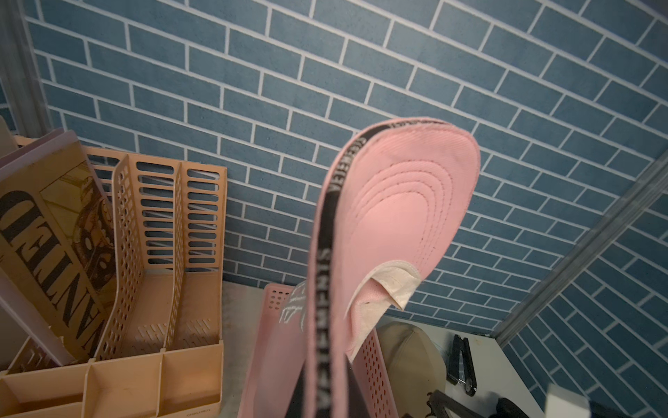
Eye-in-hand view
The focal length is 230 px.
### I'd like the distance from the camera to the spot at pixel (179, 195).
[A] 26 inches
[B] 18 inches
B

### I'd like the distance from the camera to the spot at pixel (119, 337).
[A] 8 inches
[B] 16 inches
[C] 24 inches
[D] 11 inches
B

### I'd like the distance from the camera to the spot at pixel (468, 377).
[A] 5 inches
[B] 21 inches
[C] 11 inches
B

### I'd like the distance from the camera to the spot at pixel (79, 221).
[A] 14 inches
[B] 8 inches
A

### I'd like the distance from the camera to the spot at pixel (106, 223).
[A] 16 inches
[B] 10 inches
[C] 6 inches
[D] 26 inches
A

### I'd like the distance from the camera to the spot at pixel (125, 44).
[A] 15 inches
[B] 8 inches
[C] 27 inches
A

